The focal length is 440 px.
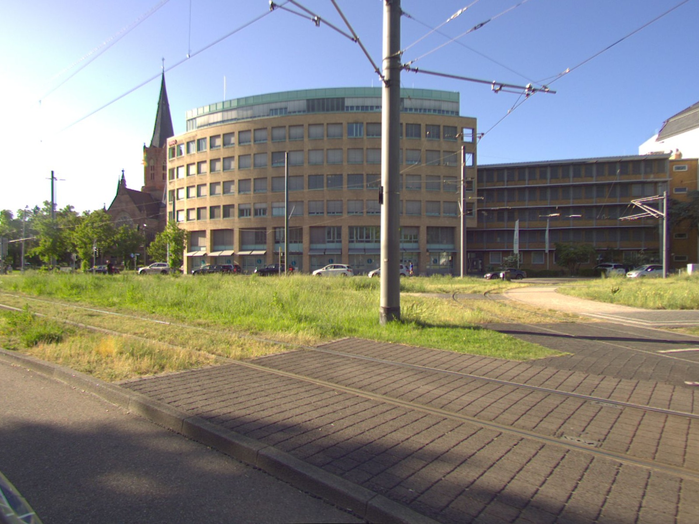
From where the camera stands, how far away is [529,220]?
66.4m

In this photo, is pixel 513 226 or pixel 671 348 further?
pixel 513 226

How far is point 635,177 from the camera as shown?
62.8 meters

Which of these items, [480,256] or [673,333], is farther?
[480,256]

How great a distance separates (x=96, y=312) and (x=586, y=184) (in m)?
67.6

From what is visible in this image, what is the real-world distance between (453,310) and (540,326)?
328 cm

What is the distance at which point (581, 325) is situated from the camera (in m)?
9.92

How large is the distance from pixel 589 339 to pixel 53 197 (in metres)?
52.6

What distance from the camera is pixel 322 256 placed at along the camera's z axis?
6137 cm

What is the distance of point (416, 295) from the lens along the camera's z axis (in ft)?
66.5

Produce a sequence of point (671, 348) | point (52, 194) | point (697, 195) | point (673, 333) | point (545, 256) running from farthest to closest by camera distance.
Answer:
point (545, 256) → point (697, 195) → point (52, 194) → point (673, 333) → point (671, 348)

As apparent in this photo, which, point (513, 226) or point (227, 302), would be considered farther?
point (513, 226)

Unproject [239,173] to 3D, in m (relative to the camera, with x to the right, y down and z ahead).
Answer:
(-16.38, -12.69, 63.88)

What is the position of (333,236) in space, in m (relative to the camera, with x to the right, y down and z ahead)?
(-2.46, -3.74, 66.48)

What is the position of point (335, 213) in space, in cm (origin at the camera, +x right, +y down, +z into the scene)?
(-204, -657, 6087)

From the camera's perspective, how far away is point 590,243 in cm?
6427

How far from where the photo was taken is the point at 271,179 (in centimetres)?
6228

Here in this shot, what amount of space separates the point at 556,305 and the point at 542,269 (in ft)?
183

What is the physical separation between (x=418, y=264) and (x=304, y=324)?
54.0 meters

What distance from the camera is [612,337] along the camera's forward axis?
8270mm

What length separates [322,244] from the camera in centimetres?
6130

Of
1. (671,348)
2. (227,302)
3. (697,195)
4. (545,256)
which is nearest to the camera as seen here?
(671,348)

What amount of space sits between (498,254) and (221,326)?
63.9m
